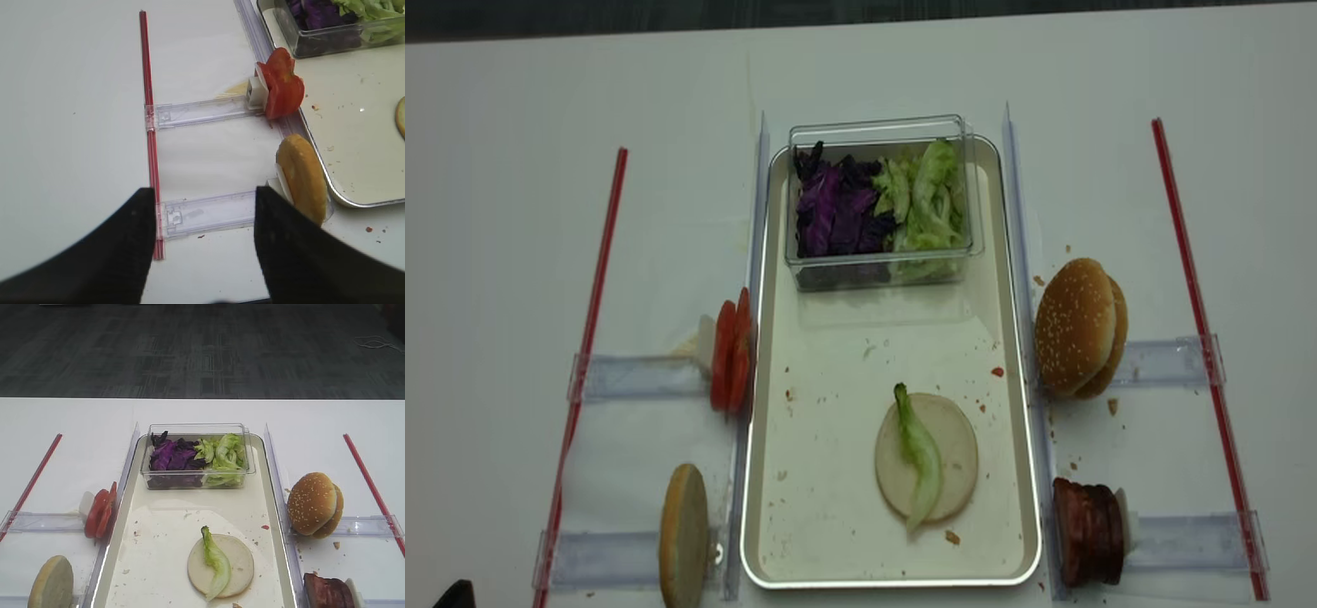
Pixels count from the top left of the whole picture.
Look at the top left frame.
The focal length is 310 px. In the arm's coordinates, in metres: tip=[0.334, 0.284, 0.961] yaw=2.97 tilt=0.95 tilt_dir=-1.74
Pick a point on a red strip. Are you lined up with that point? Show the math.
Red strip: at (149, 126)
Spot straight below the gripper: (203, 285)
Offset right in the image ~ -0.068 m
Offset up in the image ~ 0.186 m
Image right, in the arm's axes = (cos(yaw), sin(yaw)) = (cos(2.97), sin(2.97)) = (-0.985, 0.171)
Image up, in the arm's axes = (-sin(yaw), cos(yaw)) = (-0.171, -0.985)
Move = offset right * image right + offset up * image up = -0.068 * (-0.985, 0.171) + 0.186 * (-0.171, -0.985) = (0.035, -0.195) m
Target = tip + move = (0.334, 0.284) + (0.035, -0.195) = (0.369, 0.089) m
Distance to move = sqrt(0.035**2 + (-0.195)**2) = 0.198 m
Lined up (within 0.02 m)? 0.198 >= 0.02, so no
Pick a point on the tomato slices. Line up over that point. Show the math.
Tomato slices: at (282, 88)
Spot straight below the gripper: (203, 285)
Offset right in the image ~ 0.093 m
Offset up in the image ~ 0.198 m
Image right, in the arm's axes = (cos(yaw), sin(yaw)) = (cos(2.97), sin(2.97)) = (-0.985, 0.171)
Image up, in the arm's axes = (-sin(yaw), cos(yaw)) = (-0.171, -0.985)
Move = offset right * image right + offset up * image up = 0.093 * (-0.985, 0.171) + 0.198 * (-0.171, -0.985) = (-0.125, -0.179) m
Target = tip + move = (0.334, 0.284) + (-0.125, -0.179) = (0.209, 0.105) m
Distance to move = sqrt((-0.125)**2 + (-0.179)**2) = 0.218 m
Already lined up (within 0.02 m)? 0.218 >= 0.02, so no
